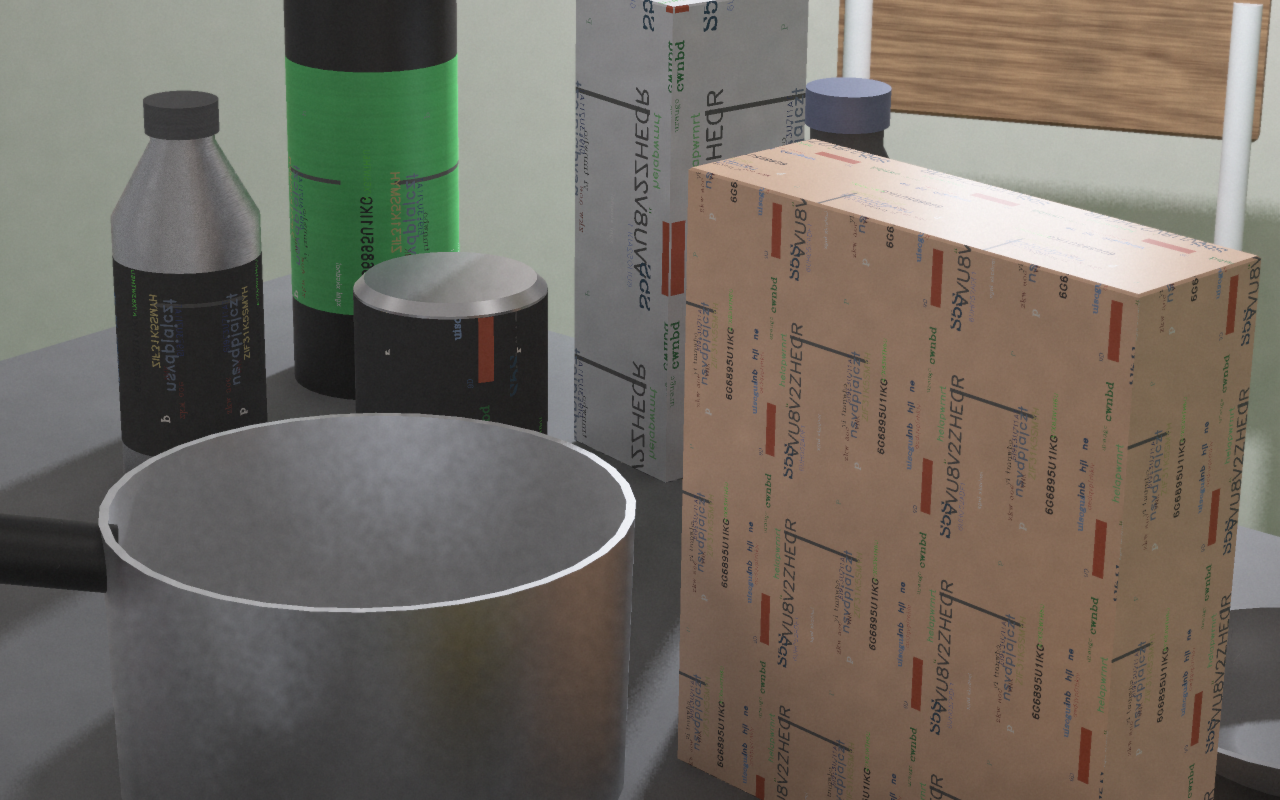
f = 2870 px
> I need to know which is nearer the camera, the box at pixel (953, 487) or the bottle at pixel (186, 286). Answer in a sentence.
Of the box at pixel (953, 487) and the bottle at pixel (186, 286), the one in front from the camera's view is the box.
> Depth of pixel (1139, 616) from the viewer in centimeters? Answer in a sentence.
Judging by eye, pixel (1139, 616) is 80.9 cm from the camera.
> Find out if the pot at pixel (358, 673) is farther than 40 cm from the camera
Yep.
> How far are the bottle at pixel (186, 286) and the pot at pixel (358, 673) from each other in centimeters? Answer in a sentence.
The estimated distance from the pot at pixel (358, 673) to the bottle at pixel (186, 286) is 34.5 cm.
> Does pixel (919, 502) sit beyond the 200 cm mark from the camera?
Nope.
